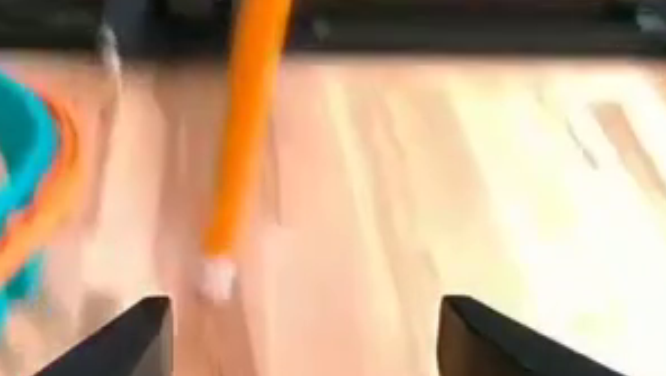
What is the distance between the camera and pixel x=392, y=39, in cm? 53.3 centimetres
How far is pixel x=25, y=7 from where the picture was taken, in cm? 50.6 centimetres
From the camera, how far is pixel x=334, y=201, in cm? 41.1 centimetres
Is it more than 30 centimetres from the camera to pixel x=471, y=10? yes
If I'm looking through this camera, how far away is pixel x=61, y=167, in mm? 266 millimetres
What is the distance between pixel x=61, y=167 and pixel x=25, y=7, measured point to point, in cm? 29.5 centimetres
